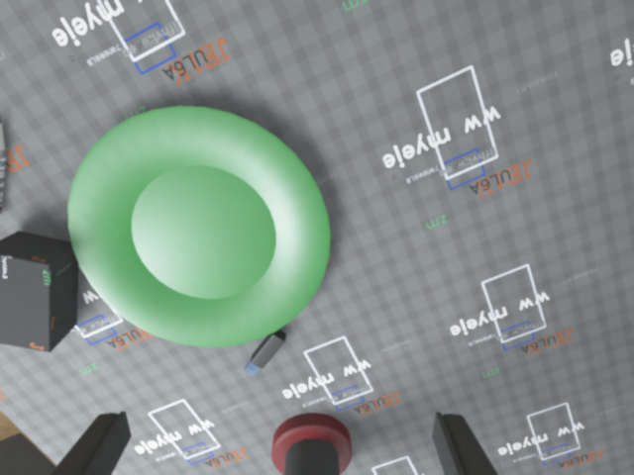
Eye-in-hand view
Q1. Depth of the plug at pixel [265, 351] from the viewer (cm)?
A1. Estimated at 38.1 cm.

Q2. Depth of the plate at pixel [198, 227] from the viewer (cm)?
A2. Estimated at 34.2 cm.

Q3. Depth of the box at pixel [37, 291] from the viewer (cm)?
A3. Estimated at 31.7 cm.

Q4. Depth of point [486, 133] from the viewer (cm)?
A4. Estimated at 32.0 cm.

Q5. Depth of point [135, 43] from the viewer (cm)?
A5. Estimated at 29.0 cm.

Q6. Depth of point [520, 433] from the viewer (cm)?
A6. Estimated at 44.9 cm.

